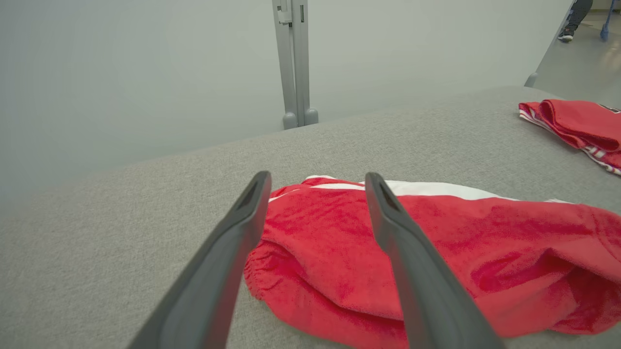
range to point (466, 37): 720 mm
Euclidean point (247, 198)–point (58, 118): 698 mm
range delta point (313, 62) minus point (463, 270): 449 mm
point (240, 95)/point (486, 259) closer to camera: point (486, 259)
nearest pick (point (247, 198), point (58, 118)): point (247, 198)
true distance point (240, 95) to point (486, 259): 596 mm
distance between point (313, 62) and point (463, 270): 580 mm
